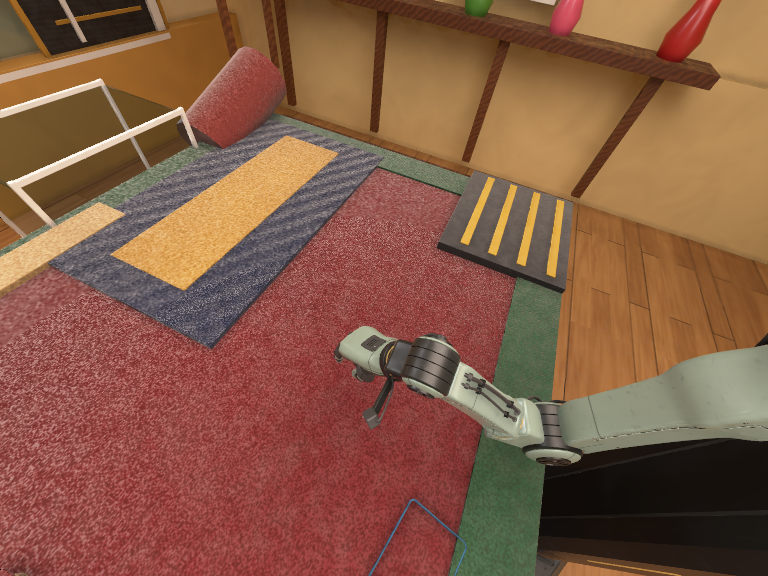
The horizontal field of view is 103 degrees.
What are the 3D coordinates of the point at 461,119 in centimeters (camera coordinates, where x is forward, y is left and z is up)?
(270.4, -68.5, 149.0)

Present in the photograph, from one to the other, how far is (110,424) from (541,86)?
3.034 meters

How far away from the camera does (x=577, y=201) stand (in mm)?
2785

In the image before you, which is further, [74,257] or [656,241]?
[656,241]

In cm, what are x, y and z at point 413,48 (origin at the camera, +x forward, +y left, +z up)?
(247.9, -23.9, 194.2)

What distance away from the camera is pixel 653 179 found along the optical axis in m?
2.431

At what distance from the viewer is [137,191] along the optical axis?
1.104 metres

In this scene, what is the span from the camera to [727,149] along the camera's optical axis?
6.993 feet

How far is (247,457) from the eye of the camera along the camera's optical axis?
2.129 ft

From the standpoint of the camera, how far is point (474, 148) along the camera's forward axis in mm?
2832

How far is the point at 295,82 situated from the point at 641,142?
3110 mm

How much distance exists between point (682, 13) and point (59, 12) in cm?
380.0

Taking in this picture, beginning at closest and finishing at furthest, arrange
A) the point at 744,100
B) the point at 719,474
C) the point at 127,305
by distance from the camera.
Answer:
the point at 719,474 < the point at 127,305 < the point at 744,100

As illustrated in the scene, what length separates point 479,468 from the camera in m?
0.671

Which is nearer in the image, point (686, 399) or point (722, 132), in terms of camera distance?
point (686, 399)

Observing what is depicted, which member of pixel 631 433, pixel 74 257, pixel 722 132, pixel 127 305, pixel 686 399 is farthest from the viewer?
pixel 722 132

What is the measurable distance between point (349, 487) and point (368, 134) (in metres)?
3.238

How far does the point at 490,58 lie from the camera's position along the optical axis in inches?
91.32

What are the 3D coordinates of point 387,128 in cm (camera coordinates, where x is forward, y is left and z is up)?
(304.3, -3.5, 158.8)

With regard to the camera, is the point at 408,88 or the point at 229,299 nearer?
the point at 229,299

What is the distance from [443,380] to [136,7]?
3.381 metres

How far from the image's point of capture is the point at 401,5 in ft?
6.713

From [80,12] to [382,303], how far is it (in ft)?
9.411
